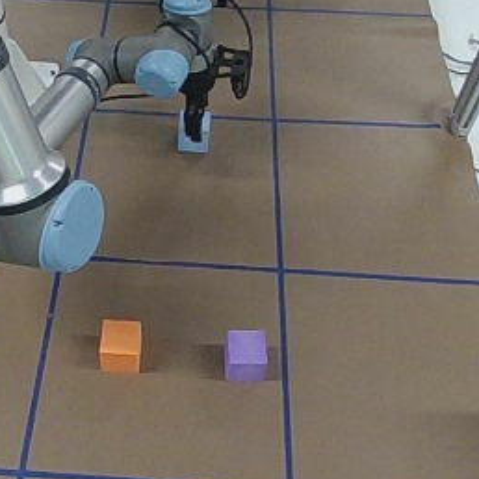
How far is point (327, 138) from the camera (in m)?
1.435
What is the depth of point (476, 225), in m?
1.294
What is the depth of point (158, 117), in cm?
146.1
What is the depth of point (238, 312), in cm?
118.4
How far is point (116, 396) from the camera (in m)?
1.090
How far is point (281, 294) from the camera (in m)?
1.204
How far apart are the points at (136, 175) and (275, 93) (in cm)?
38.8
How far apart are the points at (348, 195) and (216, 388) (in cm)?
50.2
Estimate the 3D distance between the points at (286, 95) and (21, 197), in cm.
89.8
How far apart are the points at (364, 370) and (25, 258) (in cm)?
59.9
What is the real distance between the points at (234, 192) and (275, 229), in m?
0.118
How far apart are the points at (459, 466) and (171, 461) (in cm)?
43.1
